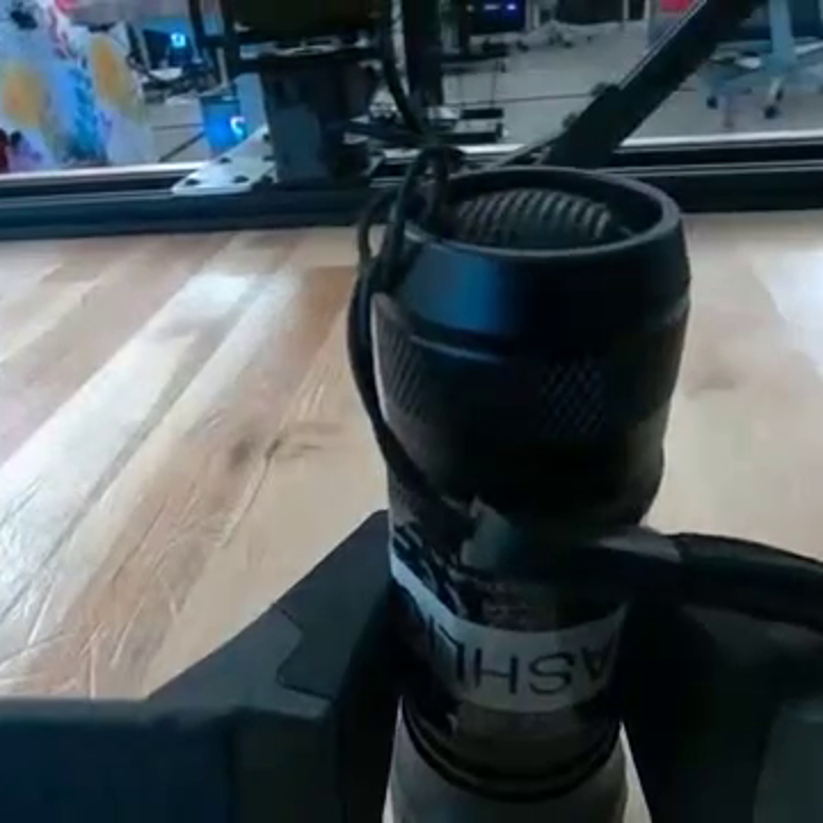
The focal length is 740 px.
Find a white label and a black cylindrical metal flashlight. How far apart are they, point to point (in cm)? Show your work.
White label: pixel (531, 673), depth ≈ 7.7 cm
Black cylindrical metal flashlight: pixel (531, 298), depth ≈ 6.1 cm
Gap in the image plane ≈ 3.6 cm
Depth gap = 7.7 − 6.1 = 1.6 cm
Straight-line distance = √(gap in the image plane² + depth gap²) = √(3.6² + 1.6²) = 3.9 cm
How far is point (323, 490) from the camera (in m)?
0.233
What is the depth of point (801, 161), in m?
0.446
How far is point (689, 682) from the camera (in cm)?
7.0
